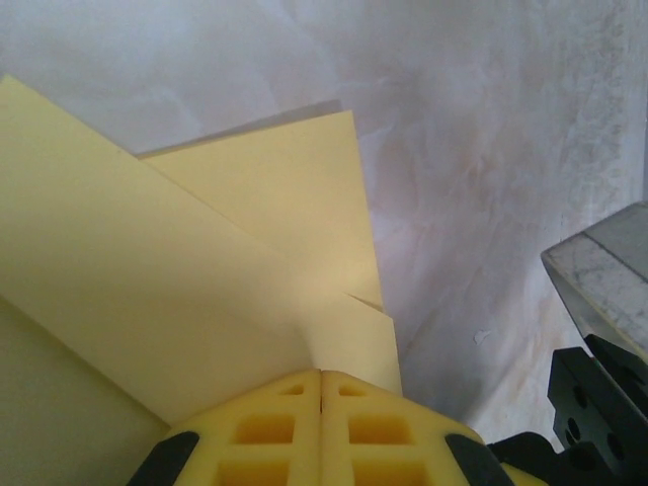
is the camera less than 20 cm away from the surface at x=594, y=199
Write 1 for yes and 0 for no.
0
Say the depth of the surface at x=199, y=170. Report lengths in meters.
0.073 m
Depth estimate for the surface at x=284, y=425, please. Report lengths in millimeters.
73 mm
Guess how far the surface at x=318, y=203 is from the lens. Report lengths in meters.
0.094 m
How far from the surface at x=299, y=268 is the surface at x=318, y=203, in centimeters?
1.6 cm
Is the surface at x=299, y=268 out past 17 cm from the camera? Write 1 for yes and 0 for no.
0
